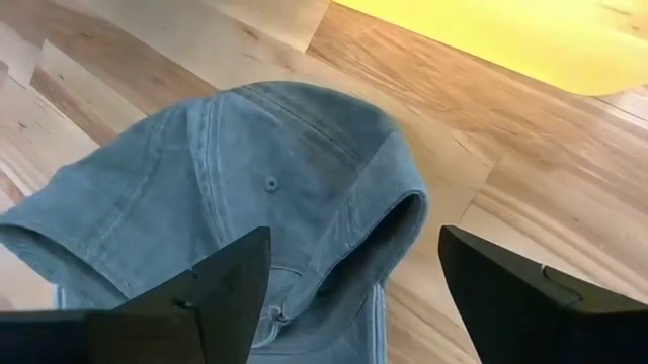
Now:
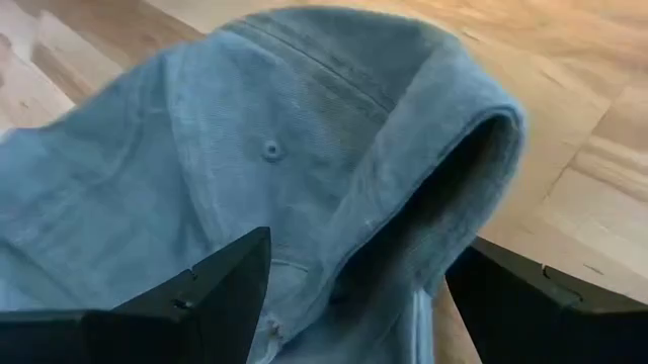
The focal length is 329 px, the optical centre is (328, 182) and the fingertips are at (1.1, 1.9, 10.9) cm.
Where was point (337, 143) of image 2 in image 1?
[321, 181]
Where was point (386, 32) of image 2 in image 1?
[356, 108]
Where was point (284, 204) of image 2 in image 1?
[280, 224]
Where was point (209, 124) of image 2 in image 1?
[224, 165]
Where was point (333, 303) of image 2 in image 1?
[318, 296]
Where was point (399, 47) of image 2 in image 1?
[365, 120]
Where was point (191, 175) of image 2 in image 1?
[211, 204]
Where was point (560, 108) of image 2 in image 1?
[467, 164]
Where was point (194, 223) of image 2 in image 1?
[205, 237]
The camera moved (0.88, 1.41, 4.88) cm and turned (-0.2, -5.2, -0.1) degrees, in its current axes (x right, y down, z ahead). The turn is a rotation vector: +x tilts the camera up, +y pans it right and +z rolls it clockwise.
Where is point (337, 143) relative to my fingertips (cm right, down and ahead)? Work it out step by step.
In image 1: (321, 181)
Lens distortion: small
With the camera's turn undone = (321, 181) rotated by (0.2, 5.2, 0.1) degrees = (351, 180)
Shift in y = 180 - 143 = 37 px
Pixels from centre = 180 - 182 = -2 px
Depth = (focal length × move down - pixels from centre × move ahead) / shift = (329 × 1.41 - (-2) × 4.88) / 37 = (463.89 - (-9.76)) / 37 = 473.65 / 37 = 12.8 cm
Right of the camera = (x - centre x) × depth / focal length = (337 - 328) × 12.8 / 329 = 0.4 cm
Down from the camera = (y - centre y) × depth / focal length = (143 - 182) × 12.8 / 329 = -1.5 cm
Offset = (right, down, depth) - fingertips = (0.4, -1.5, 12.8) - (1.1, 1.9, 10.9) = (-0.7, -3.4, 1.9) cm
Is that point where the fingertips would close? no
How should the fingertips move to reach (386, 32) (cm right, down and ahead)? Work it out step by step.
In image 1: (356, 108)
Lens distortion: small
With the camera's turn undone = (356, 108) rotated by (0.2, 5.2, 0.1) degrees = (387, 106)
Shift in y = 106 - 32 = 74 px
Pixels from centre = 106 - 182 = -76 px
Depth = (focal length × move down - pixels from centre × move ahead) / shift = (329 × 1.41 - (-76) × 4.88) / 74 = (463.89 - (-370.88)) / 74 = 834.77 / 74 = 11.3 cm
Right of the camera = (x - centre x) × depth / focal length = (386 - 328) × 11.3 / 329 = 2.0 cm
Down from the camera = (y - centre y) × depth / focal length = (32 - 182) × 11.3 / 329 = -5.2 cm
Offset = (right, down, depth) - fingertips = (2.0, -5.2, 11.3) - (1.1, 1.9, 10.9) = (0.9, -7.1, 0.4) cm
Is that point where the fingertips would close? no
